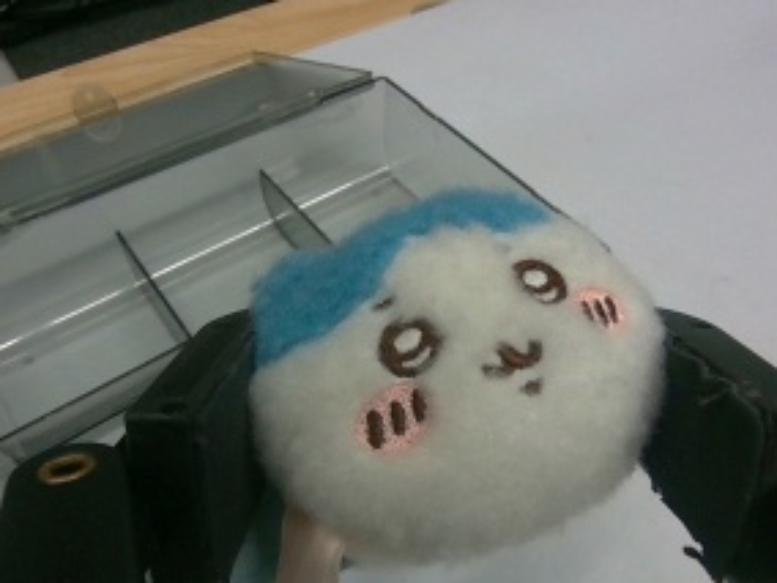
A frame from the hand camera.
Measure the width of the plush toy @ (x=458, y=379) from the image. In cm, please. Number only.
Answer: 5.3
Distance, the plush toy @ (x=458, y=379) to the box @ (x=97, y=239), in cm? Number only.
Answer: 19.0
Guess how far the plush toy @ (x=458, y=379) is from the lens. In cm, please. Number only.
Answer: 6.6
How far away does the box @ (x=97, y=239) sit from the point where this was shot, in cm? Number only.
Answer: 21.3
